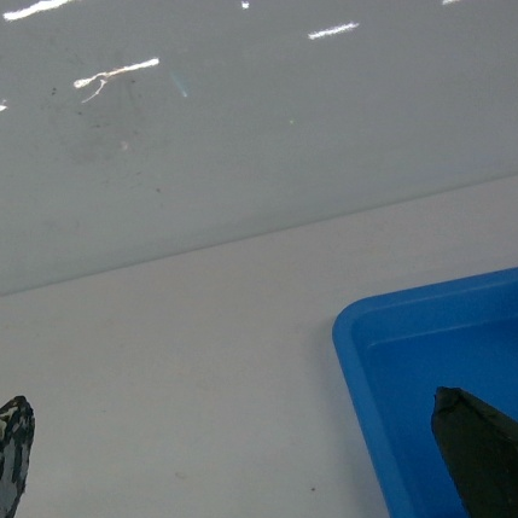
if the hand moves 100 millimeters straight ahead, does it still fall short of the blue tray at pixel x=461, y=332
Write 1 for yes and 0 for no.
1

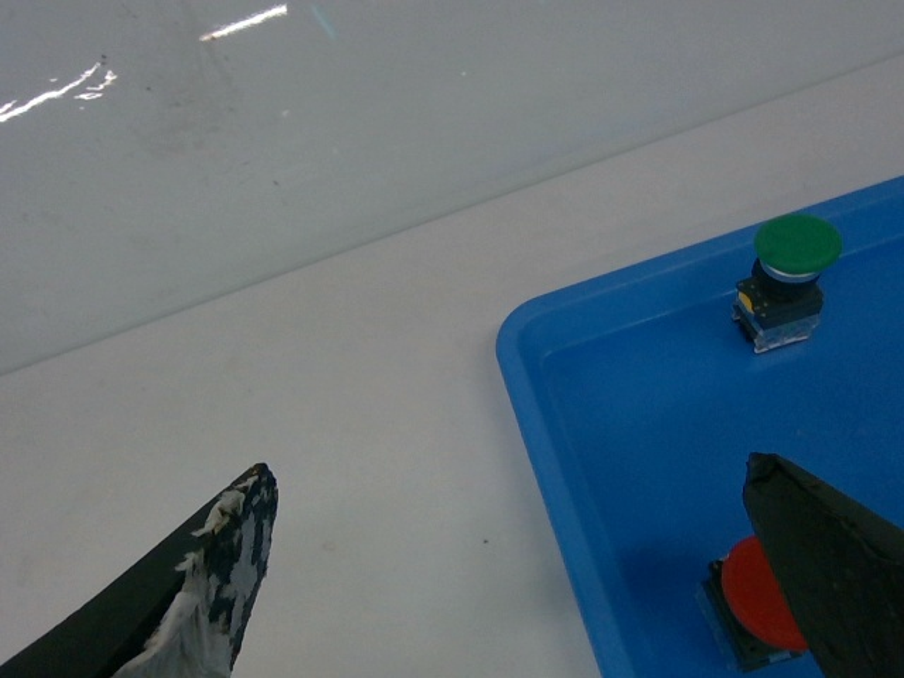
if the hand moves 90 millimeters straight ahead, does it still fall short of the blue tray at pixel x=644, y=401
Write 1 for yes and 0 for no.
1

